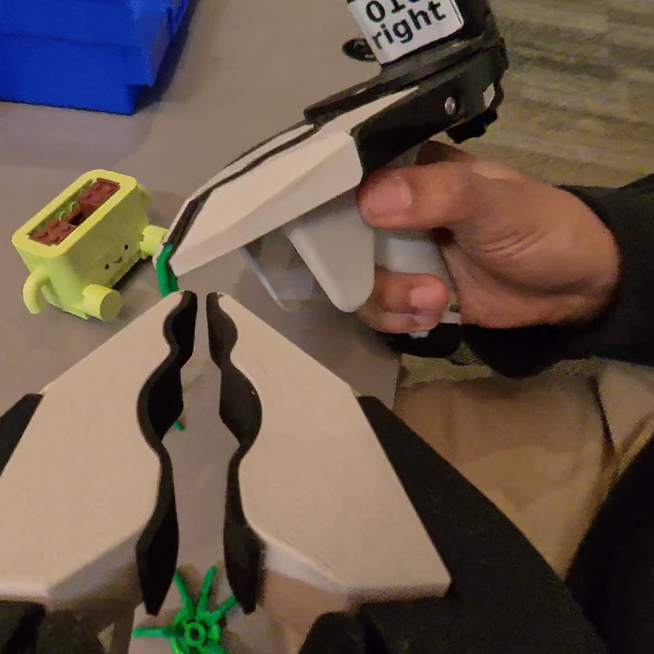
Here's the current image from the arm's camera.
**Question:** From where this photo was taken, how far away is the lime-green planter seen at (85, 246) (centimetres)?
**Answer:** About 22.7 centimetres from the camera.

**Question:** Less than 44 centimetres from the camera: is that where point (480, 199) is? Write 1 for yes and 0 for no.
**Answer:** 1

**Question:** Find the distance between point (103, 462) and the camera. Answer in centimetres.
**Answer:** Close to 7.5 centimetres.

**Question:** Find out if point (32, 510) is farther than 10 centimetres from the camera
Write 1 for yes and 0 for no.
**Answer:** 0

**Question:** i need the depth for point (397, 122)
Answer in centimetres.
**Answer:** 16.7 centimetres.

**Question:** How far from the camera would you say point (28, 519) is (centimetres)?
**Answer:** Roughly 6.4 centimetres.

